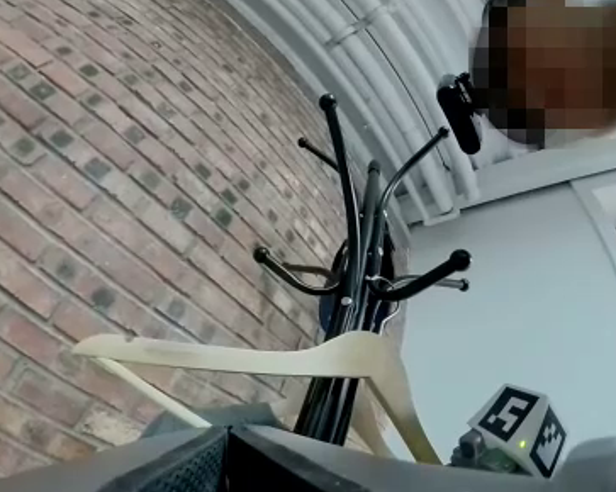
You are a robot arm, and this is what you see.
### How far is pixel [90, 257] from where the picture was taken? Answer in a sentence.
Pixel [90, 257] sits 30.8 cm from the camera.

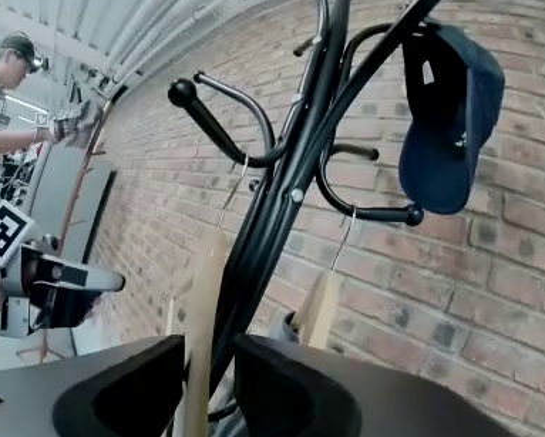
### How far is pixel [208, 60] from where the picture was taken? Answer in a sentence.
Pixel [208, 60] sits 104.5 cm from the camera.

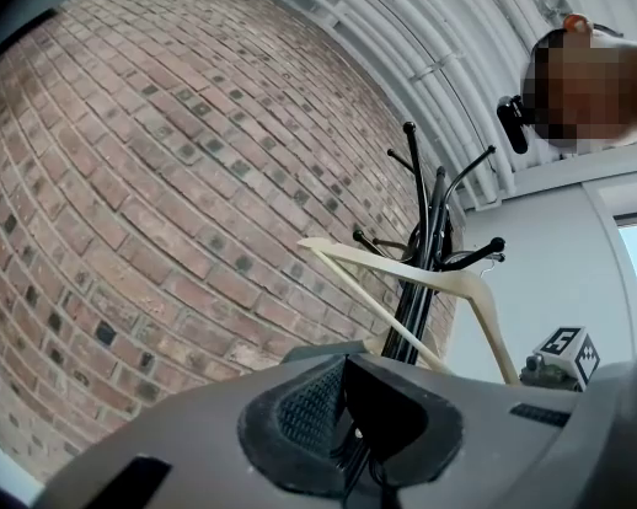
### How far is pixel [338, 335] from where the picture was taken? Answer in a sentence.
Pixel [338, 335] sits 51.4 cm from the camera.

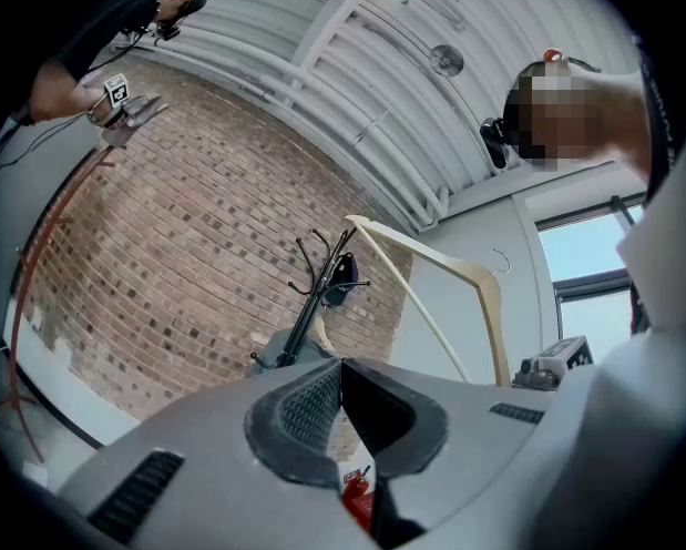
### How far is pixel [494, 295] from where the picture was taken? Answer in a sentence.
Pixel [494, 295] sits 20.4 cm from the camera.

